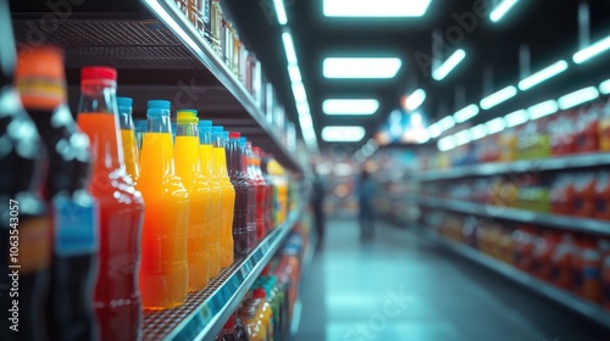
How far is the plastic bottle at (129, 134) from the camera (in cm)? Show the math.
Edge pixels: (124, 96), (134, 181)
Physical size ~ 17.3 cm
Size in the image = sqrt((134 - 124)**2 + (181 - 96)**2) = 86 px
Focal length ~ 520 px
Depth = focal length * physical size / size in the image = 520 * 17.3 / 86 = 104.6 cm
